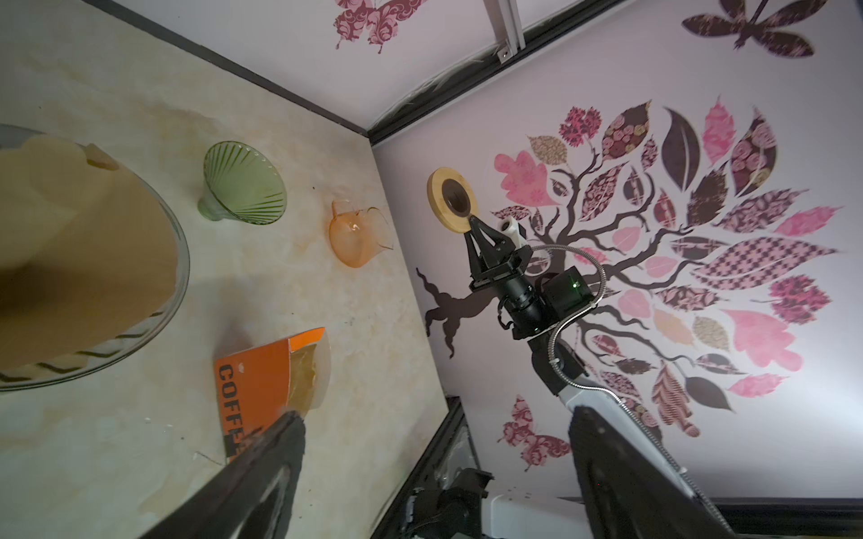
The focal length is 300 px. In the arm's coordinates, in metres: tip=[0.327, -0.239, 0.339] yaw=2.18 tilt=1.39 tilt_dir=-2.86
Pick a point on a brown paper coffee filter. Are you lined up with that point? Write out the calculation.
Brown paper coffee filter: at (85, 262)
Where the gripper would land if lowered straight down: (35, 503)
Error right in the picture ≈ -0.079 m (measured in the arm's xy plane; from this camera angle, the point appears right of the landing spot)
Error up in the picture ≈ 0.087 m
Picture right, in the arm's axes = (cos(yaw), sin(yaw)) = (cos(2.18), sin(2.18)) = (-0.572, 0.820)
Picture up, in the arm's axes = (-sin(yaw), cos(yaw)) = (-0.820, -0.572)
Move = error right × picture right + error up × picture up = -0.079 × (-0.572, 0.820) + 0.087 × (-0.820, -0.572) = (-0.026, -0.115) m
Goal = tip + move = (0.327, -0.239) + (-0.026, -0.115) = (0.301, -0.354) m
Length of the move = √((-0.026)² + (-0.115)²) = 0.118 m
Lined up (within 0.02 m)? 0.118 ≥ 0.02, so no
